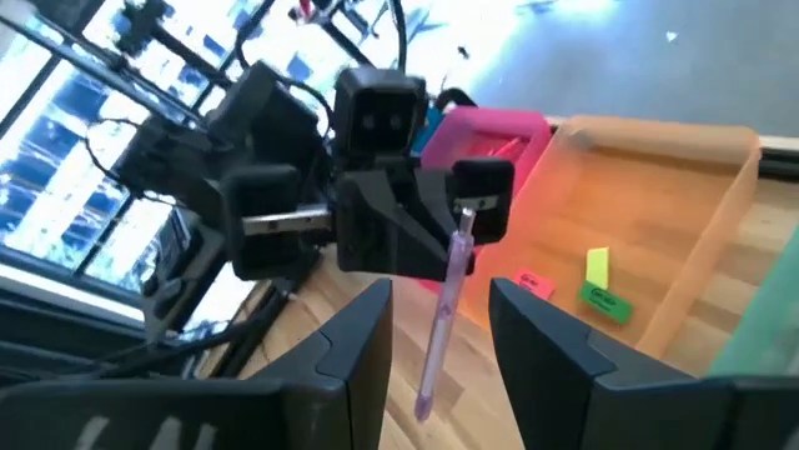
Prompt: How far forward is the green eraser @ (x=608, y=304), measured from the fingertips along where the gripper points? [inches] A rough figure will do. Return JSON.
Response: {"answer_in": 9}

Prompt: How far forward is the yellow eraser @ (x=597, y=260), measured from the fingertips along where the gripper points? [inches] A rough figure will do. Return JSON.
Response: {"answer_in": 11}

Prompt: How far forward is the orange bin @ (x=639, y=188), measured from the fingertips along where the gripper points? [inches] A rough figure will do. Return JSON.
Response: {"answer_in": 13}

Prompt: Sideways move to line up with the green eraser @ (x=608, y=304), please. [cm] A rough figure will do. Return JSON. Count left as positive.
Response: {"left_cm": -18}

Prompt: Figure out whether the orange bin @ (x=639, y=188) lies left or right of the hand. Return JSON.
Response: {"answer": "right"}

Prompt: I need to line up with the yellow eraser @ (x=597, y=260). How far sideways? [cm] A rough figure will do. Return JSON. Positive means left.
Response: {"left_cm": -18}

